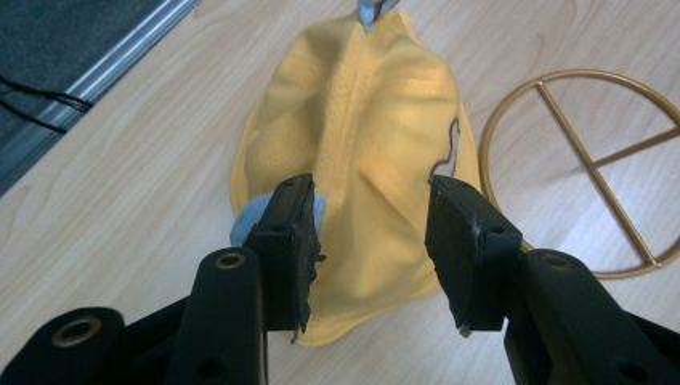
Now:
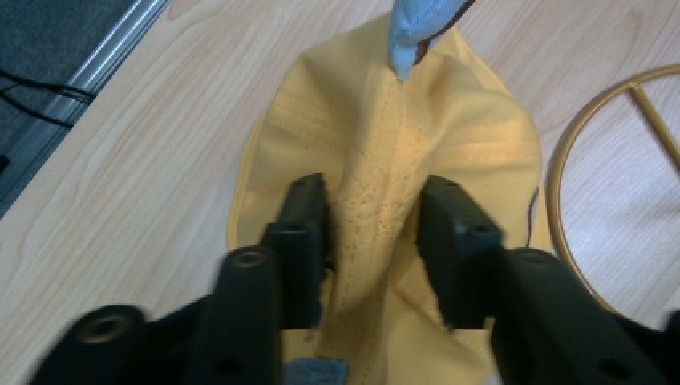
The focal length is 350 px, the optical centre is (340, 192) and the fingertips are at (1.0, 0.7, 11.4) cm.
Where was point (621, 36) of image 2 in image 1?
[531, 50]
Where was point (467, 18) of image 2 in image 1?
[423, 30]
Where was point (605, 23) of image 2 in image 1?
[520, 40]
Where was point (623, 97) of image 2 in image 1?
[532, 90]
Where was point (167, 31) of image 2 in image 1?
[192, 27]
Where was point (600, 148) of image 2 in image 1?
[517, 126]
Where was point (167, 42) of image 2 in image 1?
[191, 35]
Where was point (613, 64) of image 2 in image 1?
[526, 69]
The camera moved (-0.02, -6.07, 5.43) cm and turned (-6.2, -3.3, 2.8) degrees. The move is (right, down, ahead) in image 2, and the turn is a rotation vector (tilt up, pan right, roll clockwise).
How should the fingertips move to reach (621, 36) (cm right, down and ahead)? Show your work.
In image 1: (531, 50)
Lens distortion: small
Corrected for the turn = (531, 50) rotated by (6.2, 3.3, -2.8) degrees = (561, -13)
Parallax in x = 561 - 621 = -60 px
Pixels from centre = 561 - 340 = 221 px
Depth = (focal length * move right - pixels from centre * move ahead) / parallax = (350 * (-0.02) - 221 * 5.43) / (-60) = (-7 - 1200.03) / (-60) = -1207.03 / (-60) = 20.1 cm
Right of the camera ~ 16.3 cm
Down from the camera ~ -9.2 cm
Offset = (right, down, depth) - fingertips = (16.3, -9.2, 20.1) - (1.0, 0.7, 11.4) = (15.3, -9.9, 8.7) cm
Between the fingers? no
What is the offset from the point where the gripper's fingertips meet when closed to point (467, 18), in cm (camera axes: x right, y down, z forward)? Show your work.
In image 1: (423, 30)
Lens distortion: small
Corrected for the turn = (423, 30) rotated by (6.2, 3.3, -2.8) degrees = (441, -26)
Parallax in y = -26 - 18 = -44 px
Pixels from centre = -26 - 192 = -218 px
Depth = (focal length * move down - pixels from centre * move ahead) / parallax = (350 * (-6.07) - (-218) * 5.43) / (-44) = (-2124.5 - (-1183.74)) / (-44) = -940.76 / (-44) = 21.4 cm
Right of the camera ~ 7.9 cm
Down from the camera ~ -10.8 cm
Offset = (right, down, depth) - fingertips = (7.9, -10.8, 21.4) - (1.0, 0.7, 11.4) = (6.9, -11.5, 10.0) cm
Between the fingers? no
